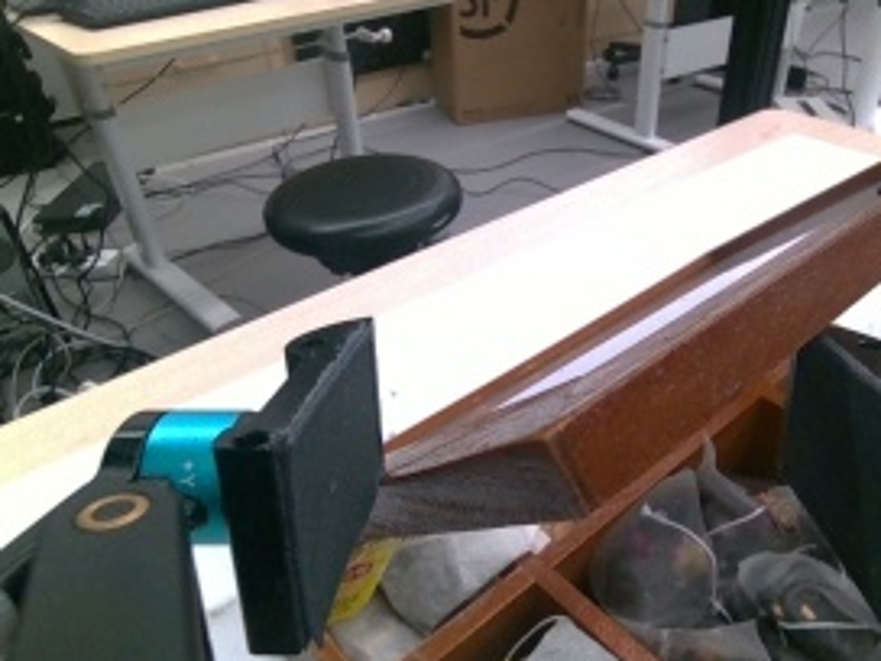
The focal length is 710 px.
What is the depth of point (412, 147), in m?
2.417
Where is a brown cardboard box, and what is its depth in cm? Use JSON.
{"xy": [510, 34], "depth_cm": 248.6}
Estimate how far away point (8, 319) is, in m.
1.326
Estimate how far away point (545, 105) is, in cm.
270.0
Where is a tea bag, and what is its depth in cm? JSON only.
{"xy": [442, 565], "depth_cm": 22.1}
